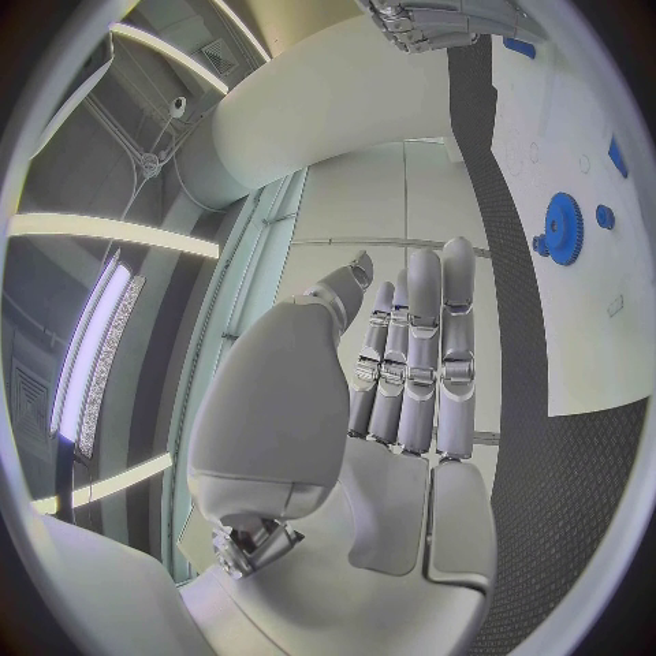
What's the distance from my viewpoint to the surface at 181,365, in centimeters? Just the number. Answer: 138.8
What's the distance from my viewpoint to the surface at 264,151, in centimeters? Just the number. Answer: 104.4
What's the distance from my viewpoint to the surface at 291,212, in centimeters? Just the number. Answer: 168.2
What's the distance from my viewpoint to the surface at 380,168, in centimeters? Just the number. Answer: 128.3
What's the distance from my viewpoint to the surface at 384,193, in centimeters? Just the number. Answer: 122.5
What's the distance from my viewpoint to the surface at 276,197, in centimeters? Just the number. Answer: 187.9
